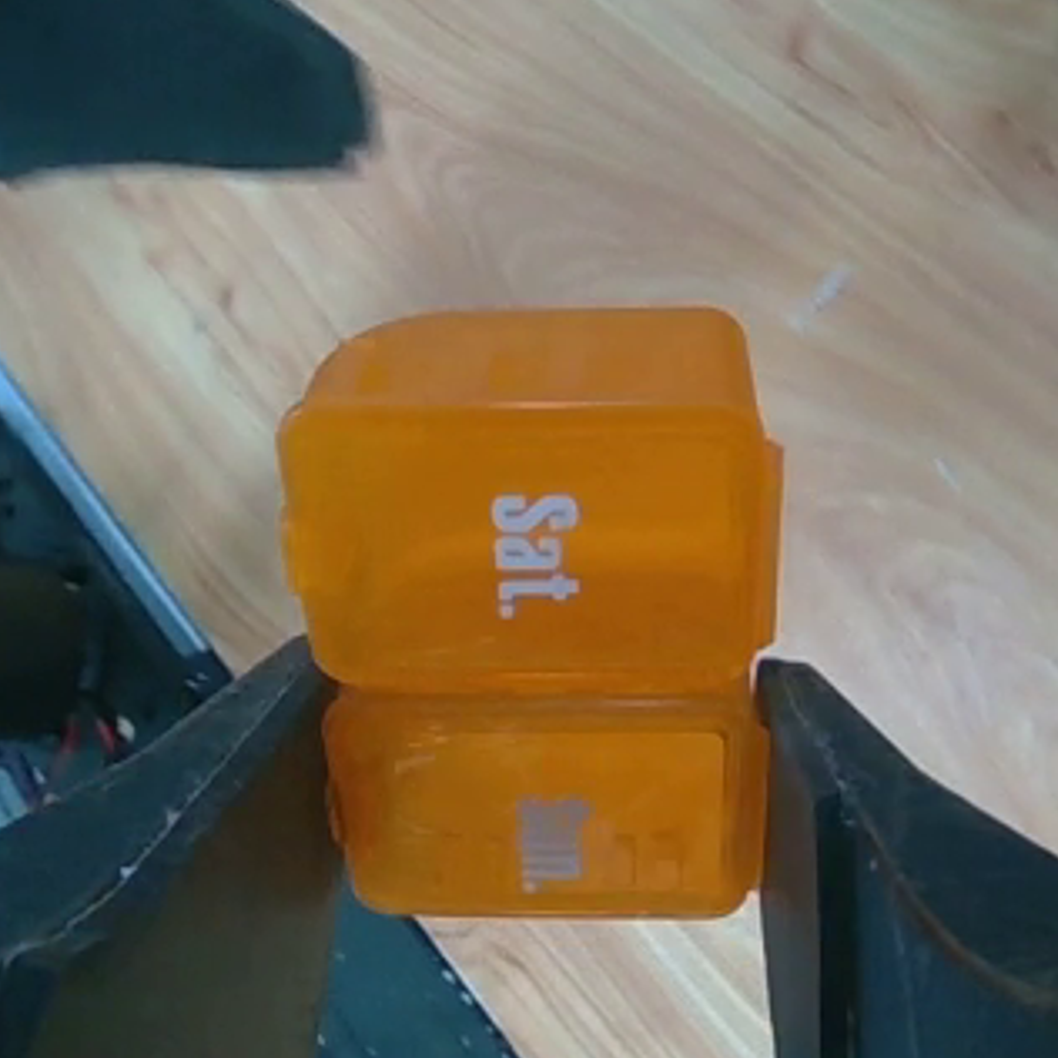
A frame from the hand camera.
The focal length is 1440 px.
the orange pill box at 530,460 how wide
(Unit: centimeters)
3.8 centimeters

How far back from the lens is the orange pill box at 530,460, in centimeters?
11.1 centimeters

